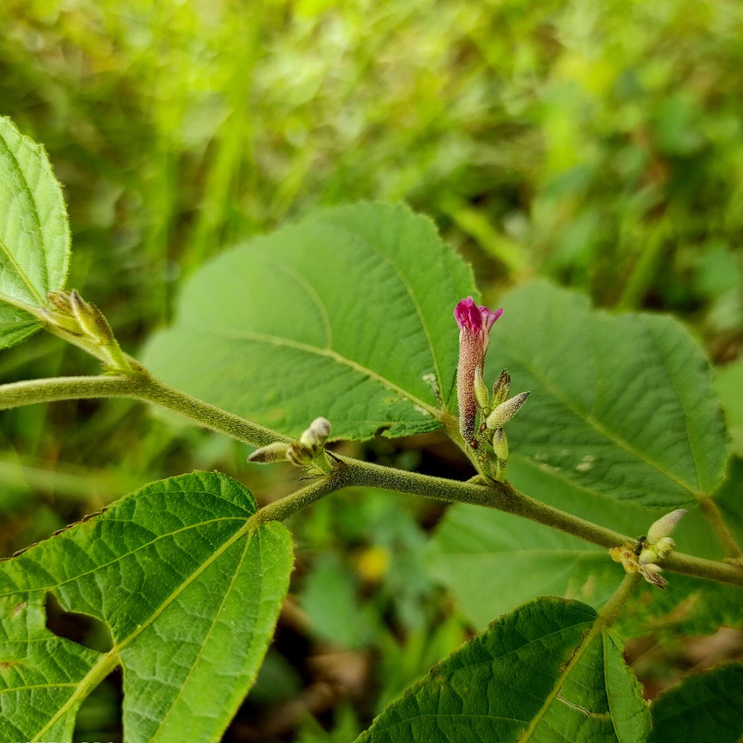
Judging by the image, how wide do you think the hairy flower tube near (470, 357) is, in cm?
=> 0.3 cm
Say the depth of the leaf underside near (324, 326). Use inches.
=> 6.7 in
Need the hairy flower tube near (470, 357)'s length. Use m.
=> 0.020 m
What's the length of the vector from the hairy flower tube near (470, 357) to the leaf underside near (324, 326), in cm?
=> 4.2 cm
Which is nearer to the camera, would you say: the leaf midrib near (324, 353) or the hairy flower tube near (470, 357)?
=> The hairy flower tube
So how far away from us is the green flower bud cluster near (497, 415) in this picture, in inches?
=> 5.2 in
